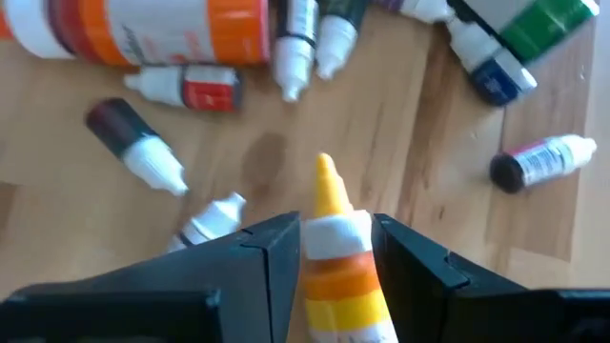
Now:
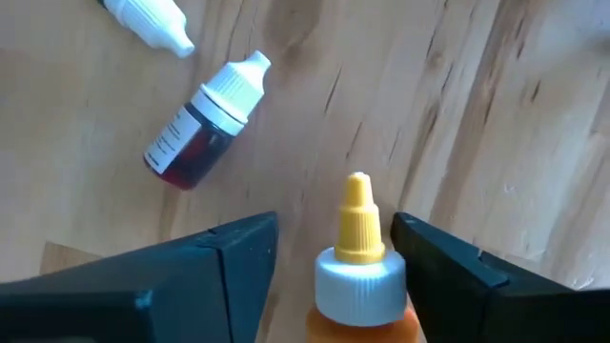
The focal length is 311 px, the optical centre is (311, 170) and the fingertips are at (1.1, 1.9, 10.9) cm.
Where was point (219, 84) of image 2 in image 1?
[206, 219]
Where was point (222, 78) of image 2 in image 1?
[208, 214]
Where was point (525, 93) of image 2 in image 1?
[434, 215]
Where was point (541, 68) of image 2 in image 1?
[443, 196]
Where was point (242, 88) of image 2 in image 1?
[222, 219]
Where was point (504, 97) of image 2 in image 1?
[420, 219]
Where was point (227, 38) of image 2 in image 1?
[211, 180]
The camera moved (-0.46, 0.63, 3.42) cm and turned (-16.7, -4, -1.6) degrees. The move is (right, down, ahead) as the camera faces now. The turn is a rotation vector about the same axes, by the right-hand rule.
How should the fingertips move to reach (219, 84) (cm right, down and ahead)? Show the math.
Same point in image 1: (206, 219)
Lens distortion: small
Without the rotation = (206, 219) rotated by (16.7, 4, 1.6) degrees = (230, 125)
Shift in y = 125 - 84 = 41 px
Pixels from centre = 125 - 170 = -45 px
Depth = (focal length × move down - pixels from centre × move ahead) / shift = (311 × 0.63 - (-45) × 3.42) / 41 = (195.93 - (-153.9)) / 41 = 349.83 / 41 = 8.5 cm
Right of the camera = (x - centre x) × depth / focal length = (219 - 311) × 8.5 / 311 = -2.5 cm
Down from the camera = (y - centre y) × depth / focal length = (84 - 170) × 8.5 / 311 = -2.4 cm
From the fingertips = (right, down, depth) - fingertips = (-2.5, -2.4, 8.5) - (1.1, 1.9, 10.9) = (-3.6, -4.3, -2.4) cm
Would the fingertips close on that exact spot? no
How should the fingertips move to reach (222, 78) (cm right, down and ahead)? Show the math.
Same point in image 1: (208, 214)
Lens distortion: small
Without the rotation = (208, 214) rotated by (16.7, 4, 1.6) degrees = (232, 120)
Shift in y = 120 - 78 = 42 px
Pixels from centre = 120 - 170 = -50 px
Depth = (focal length × move down - pixels from centre × move ahead) / shift = (311 × 0.63 - (-50) × 3.42) / 42 = (195.93 - (-171)) / 42 = 366.93 / 42 = 8.7 cm
Right of the camera = (x - centre x) × depth / focal length = (222 - 311) × 8.7 / 311 = -2.5 cm
Down from the camera = (y - centre y) × depth / focal length = (78 - 170) × 8.7 / 311 = -2.6 cm
From the fingertips = (right, down, depth) - fingertips = (-2.5, -2.6, 8.7) - (1.1, 1.9, 10.9) = (-3.6, -4.5, -2.2) cm
Would the fingertips close on that exact spot? no
